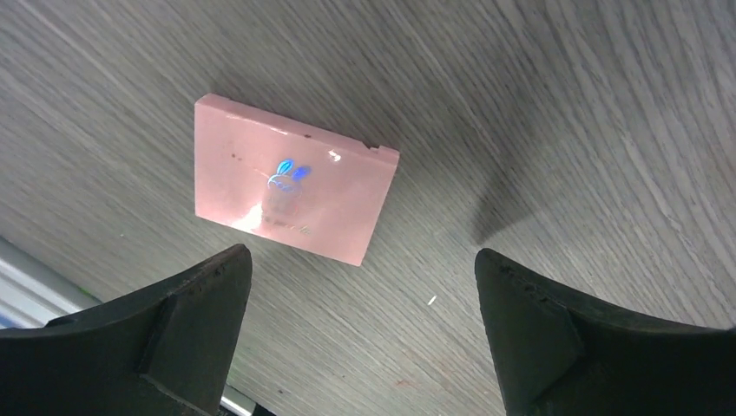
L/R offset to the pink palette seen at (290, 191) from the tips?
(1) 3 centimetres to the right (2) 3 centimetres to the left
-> 2
